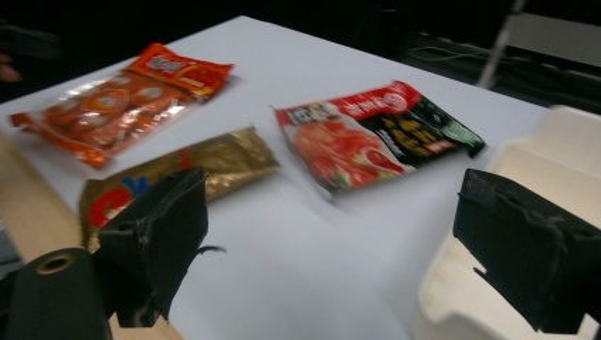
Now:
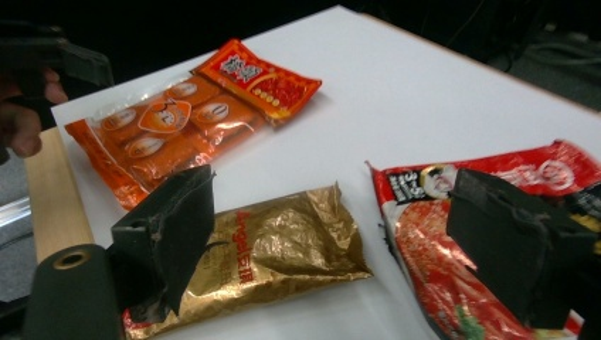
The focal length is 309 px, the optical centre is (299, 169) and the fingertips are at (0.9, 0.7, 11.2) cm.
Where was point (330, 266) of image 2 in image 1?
[251, 168]
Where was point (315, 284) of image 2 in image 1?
[241, 177]
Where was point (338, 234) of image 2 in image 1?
[256, 155]
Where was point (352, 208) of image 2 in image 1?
[264, 137]
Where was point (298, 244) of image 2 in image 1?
[228, 160]
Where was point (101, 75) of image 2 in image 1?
[51, 50]
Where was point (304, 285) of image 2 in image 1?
[234, 179]
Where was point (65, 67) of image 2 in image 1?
[17, 47]
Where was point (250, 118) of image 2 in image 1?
[179, 96]
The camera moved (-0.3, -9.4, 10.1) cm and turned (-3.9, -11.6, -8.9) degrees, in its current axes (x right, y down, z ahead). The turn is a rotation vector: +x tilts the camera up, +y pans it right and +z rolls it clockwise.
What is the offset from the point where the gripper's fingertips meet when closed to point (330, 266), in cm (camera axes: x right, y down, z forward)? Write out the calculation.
Match in image 1: (251, 168)
Lens distortion: small
With the camera's turn undone = (251, 168) rotated by (3.9, 11.6, 8.9) degrees = (316, 145)
Parallax in y = 145 - 266 = -121 px
Pixels from centre = 145 - 169 = -24 px
Depth = (focal length * move down - pixels from centre * move ahead) / parallax = (309 * (-9.4) - (-24) * 10.1) / (-121) = (-2904.6 - (-242.4)) / (-121) = -2662.2 / (-121) = 22.0 cm
Right of the camera = (x - centre x) * depth / focal length = (330 - 299) * 22.0 / 309 = 2.2 cm
Down from the camera = (y - centre y) * depth / focal length = (266 - 169) * 22.0 / 309 = 6.9 cm
From the fingertips = (right, down, depth) - fingertips = (2.2, 6.9, 22.0) - (0.9, 0.7, 11.2) = (1.3, 6.2, 10.8) cm
Would the fingertips close on that exact spot? no
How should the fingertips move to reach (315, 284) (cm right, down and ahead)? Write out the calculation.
Match in image 1: (241, 177)
Lens distortion: small
With the camera's turn undone = (241, 177) rotated by (3.9, 11.6, 8.9) degrees = (305, 152)
Parallax in y = 152 - 284 = -132 px
Pixels from centre = 152 - 169 = -17 px
Depth = (focal length * move down - pixels from centre * move ahead) / parallax = (309 * (-9.4) - (-17) * 10.1) / (-132) = (-2904.6 - (-171.7)) / (-132) = -2732.9 / (-132) = 20.7 cm
Right of the camera = (x - centre x) * depth / focal length = (315 - 299) * 20.7 / 309 = 1.1 cm
Down from the camera = (y - centre y) * depth / focal length = (284 - 169) * 20.7 / 309 = 7.7 cm
From the fingertips = (right, down, depth) - fingertips = (1.1, 7.7, 20.7) - (0.9, 0.7, 11.2) = (0.2, 7.0, 9.5) cm
Would the fingertips close on that exact spot? no
